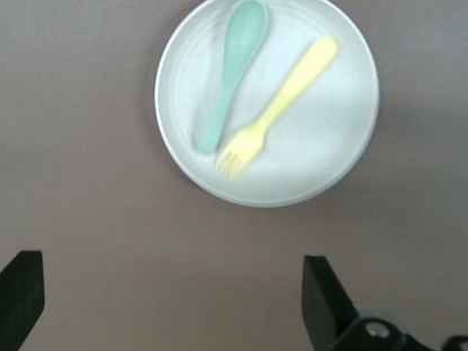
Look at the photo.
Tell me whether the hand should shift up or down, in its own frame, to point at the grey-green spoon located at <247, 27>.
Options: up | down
up
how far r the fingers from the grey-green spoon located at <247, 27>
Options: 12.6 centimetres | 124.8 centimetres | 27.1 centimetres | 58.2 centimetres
27.1 centimetres
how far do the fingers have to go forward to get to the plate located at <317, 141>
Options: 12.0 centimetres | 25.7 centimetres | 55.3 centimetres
25.7 centimetres
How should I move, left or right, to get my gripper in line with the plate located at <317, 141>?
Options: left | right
right
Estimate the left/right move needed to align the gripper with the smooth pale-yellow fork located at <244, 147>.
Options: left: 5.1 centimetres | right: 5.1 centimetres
right: 5.1 centimetres
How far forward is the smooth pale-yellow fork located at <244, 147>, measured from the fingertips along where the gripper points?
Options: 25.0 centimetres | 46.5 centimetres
25.0 centimetres
